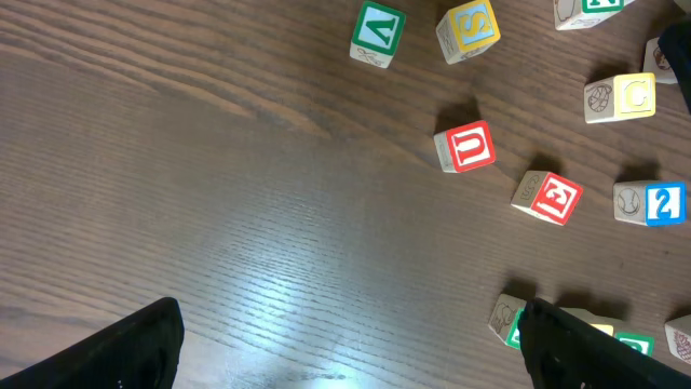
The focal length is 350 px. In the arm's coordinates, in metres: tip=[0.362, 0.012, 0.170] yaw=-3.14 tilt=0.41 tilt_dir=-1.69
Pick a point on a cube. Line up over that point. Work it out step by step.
Cube: at (380, 21)
Spot straight below the gripper: (334, 226)
Gap right in the picture ≈ 0.028 m
Gap up in the picture ≈ 0.142 m
Picture right, in the arm's axes = (cos(yaw), sin(yaw)) = (cos(-3.14), sin(-3.14)) = (-1.000, -0.002)
Picture up, in the arm's axes = (-sin(yaw), cos(yaw)) = (0.002, -1.000)
Move = gap right · picture right + gap up · picture up = 0.028 · (-1.000, -0.002) + 0.142 · (0.002, -1.000) = (-0.028, -0.142) m
Target = tip + move = (0.362, 0.012) + (-0.028, -0.142) = (0.334, -0.130) m
Length of the move = √((-0.028)² + (-0.142)²) = 0.145 m
Lined up before the move (within 0.02 m)? 0.145 ≥ 0.02, so no
